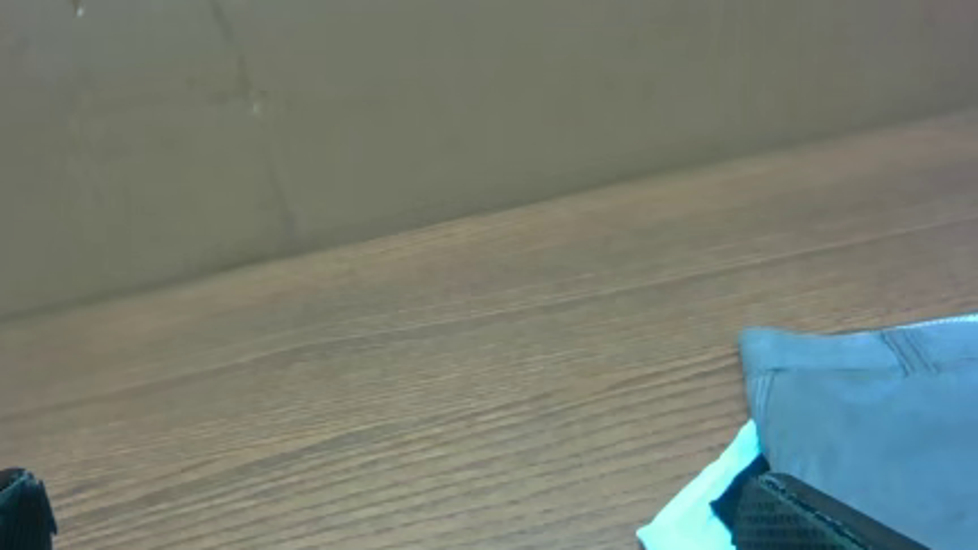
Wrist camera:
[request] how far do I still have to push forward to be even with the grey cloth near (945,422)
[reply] 182 millimeters
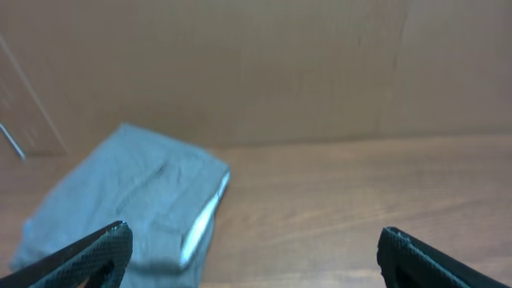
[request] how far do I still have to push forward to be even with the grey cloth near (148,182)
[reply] 277 millimeters
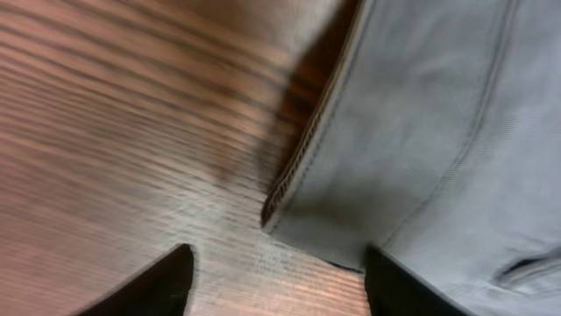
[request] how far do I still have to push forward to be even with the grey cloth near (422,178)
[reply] 40 millimeters
